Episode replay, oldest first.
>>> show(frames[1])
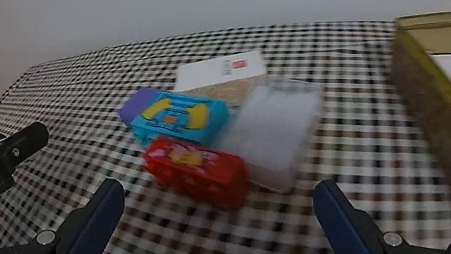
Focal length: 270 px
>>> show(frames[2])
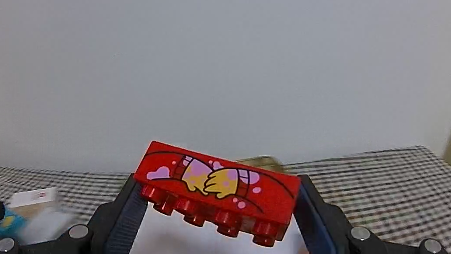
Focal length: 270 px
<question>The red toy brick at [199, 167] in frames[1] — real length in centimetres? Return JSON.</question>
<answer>{"estimate_cm": 7.3}</answer>
